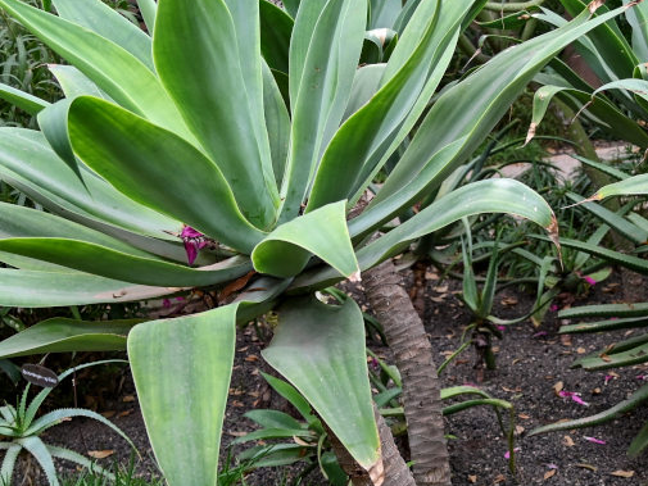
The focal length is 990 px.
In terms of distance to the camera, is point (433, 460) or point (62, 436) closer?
point (433, 460)

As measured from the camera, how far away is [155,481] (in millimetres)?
2653

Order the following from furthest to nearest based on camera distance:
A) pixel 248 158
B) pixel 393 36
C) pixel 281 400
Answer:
pixel 281 400 > pixel 393 36 > pixel 248 158

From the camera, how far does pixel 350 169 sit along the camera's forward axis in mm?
1365

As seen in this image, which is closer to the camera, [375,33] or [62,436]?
[375,33]

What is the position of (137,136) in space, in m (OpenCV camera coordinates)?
(-0.21, -0.12, 1.19)

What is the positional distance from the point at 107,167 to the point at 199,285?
22 cm

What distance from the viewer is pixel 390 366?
9.94ft

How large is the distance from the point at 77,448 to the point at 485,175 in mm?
1791

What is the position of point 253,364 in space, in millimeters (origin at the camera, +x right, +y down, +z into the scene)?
(-236, 423, 3489)

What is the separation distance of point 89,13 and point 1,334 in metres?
2.17

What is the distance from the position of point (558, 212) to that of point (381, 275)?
2334 millimetres

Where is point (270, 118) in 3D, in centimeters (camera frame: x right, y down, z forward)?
(-8, -19, 159)

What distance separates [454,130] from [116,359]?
2.10 metres

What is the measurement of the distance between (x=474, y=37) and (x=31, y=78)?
5.51 feet

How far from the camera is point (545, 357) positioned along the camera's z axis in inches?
130

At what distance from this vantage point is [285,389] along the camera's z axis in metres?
2.59

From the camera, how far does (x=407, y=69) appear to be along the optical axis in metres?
1.31

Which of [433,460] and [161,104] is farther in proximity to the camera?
[433,460]

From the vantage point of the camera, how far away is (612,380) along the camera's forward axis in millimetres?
3053

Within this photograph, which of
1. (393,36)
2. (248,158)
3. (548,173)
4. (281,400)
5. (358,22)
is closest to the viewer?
(248,158)

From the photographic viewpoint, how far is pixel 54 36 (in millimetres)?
1355

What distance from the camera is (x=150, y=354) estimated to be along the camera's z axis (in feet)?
3.79
